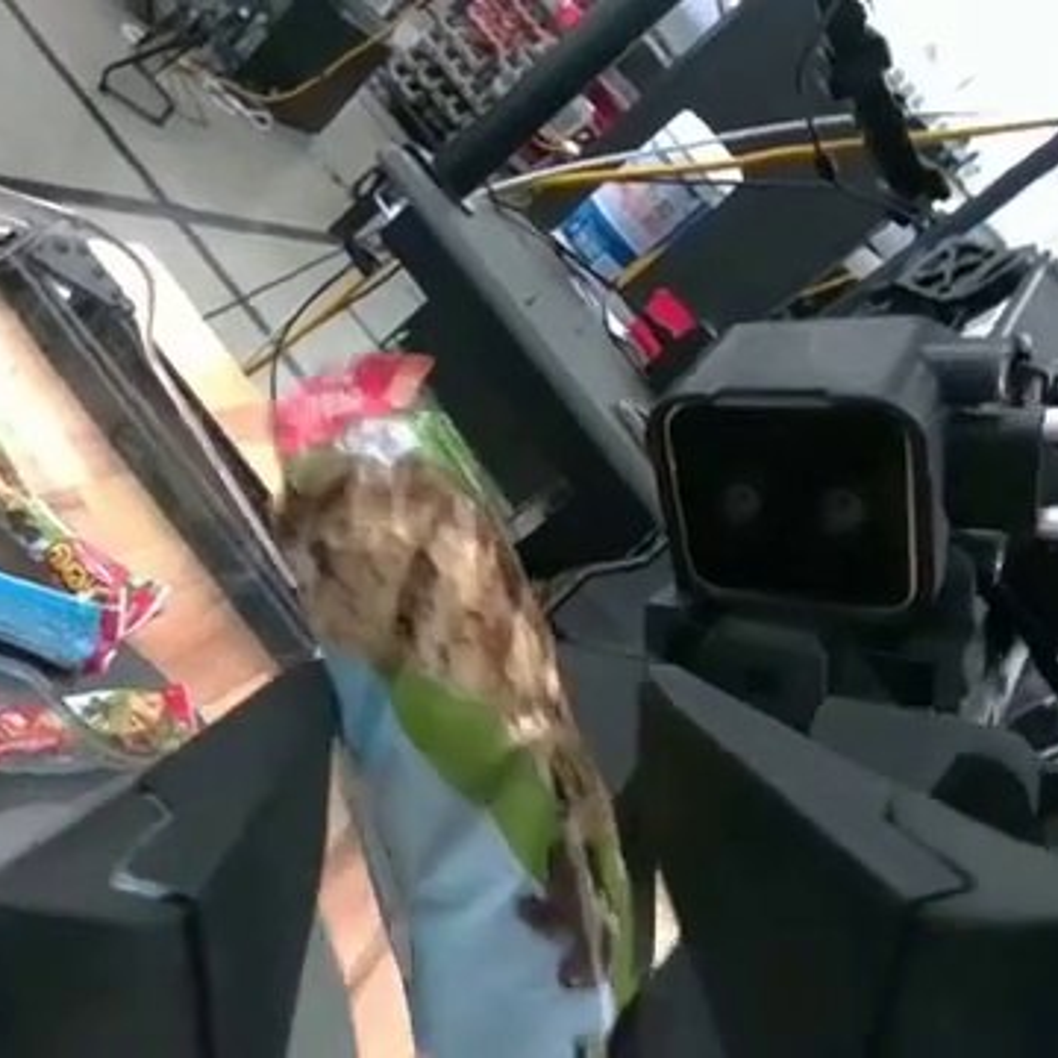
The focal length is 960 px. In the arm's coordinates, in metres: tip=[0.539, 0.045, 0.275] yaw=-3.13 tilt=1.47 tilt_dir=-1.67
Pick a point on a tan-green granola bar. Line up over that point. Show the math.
Tan-green granola bar: at (436, 636)
Going straight down, the gripper lands at: (487, 703)
Error right in the image ≈ -0.014 m
Error up in the image ≈ -0.005 m, ignoring height (the point only appears above the landing spot because of the viewpoint)
Image right, in the arm's axes = (cos(yaw), sin(yaw)) = (cos(-3.13), sin(-3.13)) = (-1.000, -0.012)
Image up, in the arm's axes = (-sin(yaw), cos(yaw)) = (0.012, -1.000)
Move = error right × image right + error up × image up = -0.014 × (-1.000, -0.012) + (-0.005) × (0.012, -1.000) = (0.014, 0.005) m
New position = tip + move = (0.539, 0.045) + (0.014, 0.005) = (0.553, 0.050) m
Distance to move = √(0.014² + 0.005²) = 0.015 m
Lined up already (within 0.02 m)? 0.015 < 0.02, so yes
